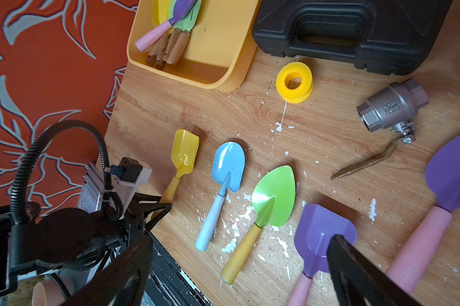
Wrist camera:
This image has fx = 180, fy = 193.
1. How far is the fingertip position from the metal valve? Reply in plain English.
Around 9.3 inches to the metal valve.
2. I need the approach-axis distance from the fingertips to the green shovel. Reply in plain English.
Around 7.2 inches to go.
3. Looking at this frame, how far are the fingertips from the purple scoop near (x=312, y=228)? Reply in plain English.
The gap is 8.9 inches.
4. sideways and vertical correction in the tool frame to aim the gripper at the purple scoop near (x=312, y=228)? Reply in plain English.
It's 4.3 inches to the right and 5.8 inches down in the gripper's frame.
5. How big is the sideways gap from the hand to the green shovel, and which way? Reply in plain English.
It's 2.2 inches to the right.
